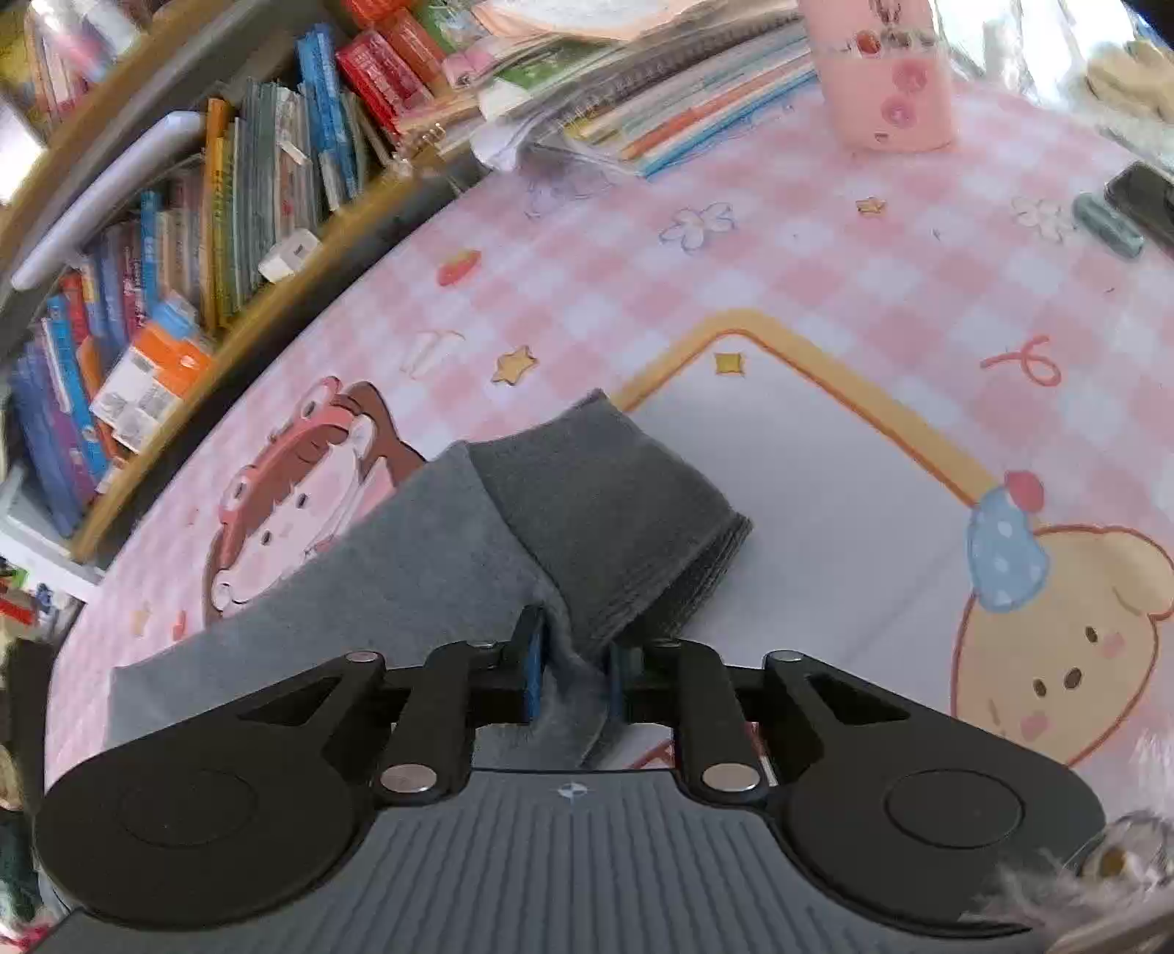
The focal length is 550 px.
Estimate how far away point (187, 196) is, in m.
0.38
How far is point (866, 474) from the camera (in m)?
0.16
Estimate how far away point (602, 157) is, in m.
0.32
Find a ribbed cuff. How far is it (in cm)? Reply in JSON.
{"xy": [615, 528], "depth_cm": 15.5}
